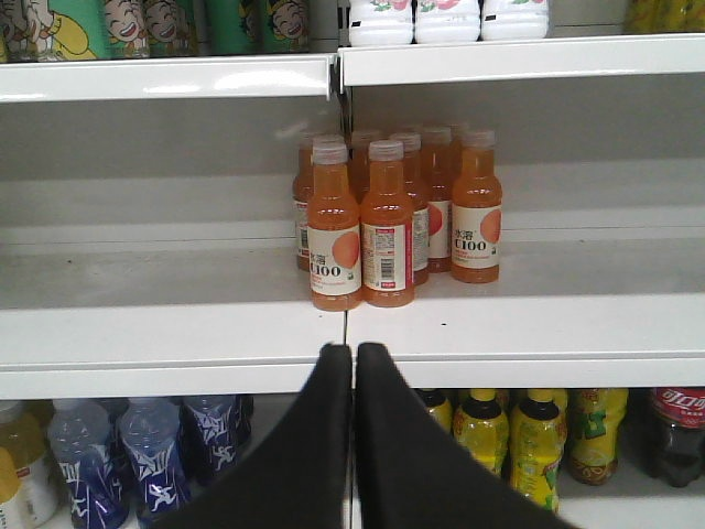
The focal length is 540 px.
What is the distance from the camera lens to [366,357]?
108mm

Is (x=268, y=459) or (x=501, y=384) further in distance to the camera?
(x=501, y=384)

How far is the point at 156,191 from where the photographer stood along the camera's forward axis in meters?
0.861

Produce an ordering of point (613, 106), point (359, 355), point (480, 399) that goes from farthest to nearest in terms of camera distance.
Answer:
point (613, 106) > point (480, 399) > point (359, 355)

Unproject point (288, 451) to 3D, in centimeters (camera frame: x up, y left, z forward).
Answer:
(-2.8, 0.9, 7.5)

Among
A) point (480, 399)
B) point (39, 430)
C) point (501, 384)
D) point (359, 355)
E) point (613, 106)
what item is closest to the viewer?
point (359, 355)

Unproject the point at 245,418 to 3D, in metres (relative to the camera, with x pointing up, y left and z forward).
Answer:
(-0.267, 0.165, 0.850)

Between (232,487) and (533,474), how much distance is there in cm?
69.6

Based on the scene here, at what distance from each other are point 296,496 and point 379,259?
583mm

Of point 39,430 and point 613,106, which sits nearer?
point 39,430

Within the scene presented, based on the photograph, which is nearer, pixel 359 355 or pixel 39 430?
pixel 359 355

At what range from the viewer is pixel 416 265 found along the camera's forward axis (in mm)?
703

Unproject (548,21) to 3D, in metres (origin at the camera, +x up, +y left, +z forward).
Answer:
(0.215, -0.188, 0.523)

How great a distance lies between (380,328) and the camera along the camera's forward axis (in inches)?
24.27

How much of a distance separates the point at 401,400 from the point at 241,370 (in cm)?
49.7

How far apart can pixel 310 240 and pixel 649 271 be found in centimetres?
46.3

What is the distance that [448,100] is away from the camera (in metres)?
0.807

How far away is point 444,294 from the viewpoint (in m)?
0.693

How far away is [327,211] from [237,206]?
0.286 m

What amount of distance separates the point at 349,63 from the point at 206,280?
0.425 m

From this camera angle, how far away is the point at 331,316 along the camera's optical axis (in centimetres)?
65.0

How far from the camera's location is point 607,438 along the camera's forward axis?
74.2 centimetres

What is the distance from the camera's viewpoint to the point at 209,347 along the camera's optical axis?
1.951ft
